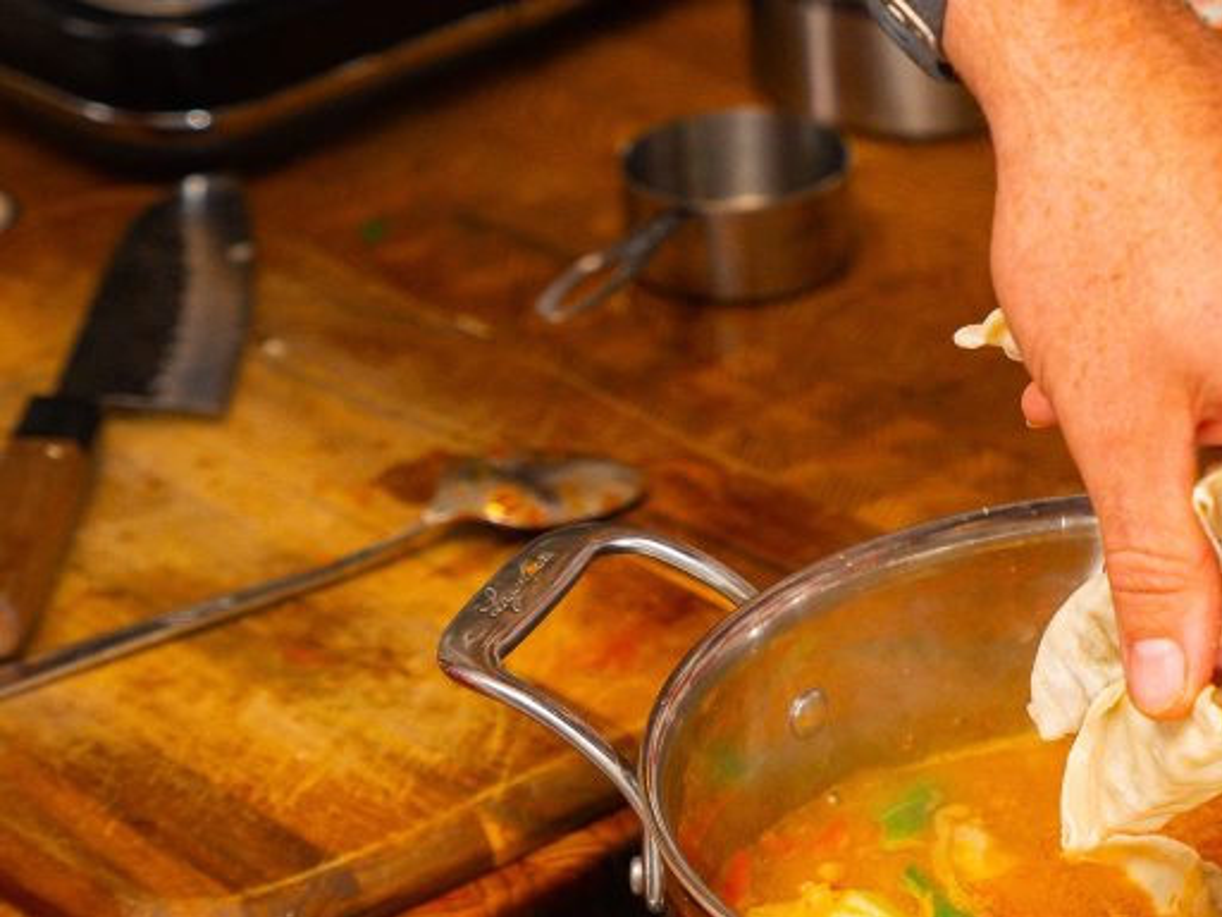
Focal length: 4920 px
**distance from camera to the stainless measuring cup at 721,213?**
around 144.4 centimetres

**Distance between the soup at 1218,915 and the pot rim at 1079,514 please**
around 10.2 centimetres

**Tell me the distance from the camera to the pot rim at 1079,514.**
around 115.1 centimetres

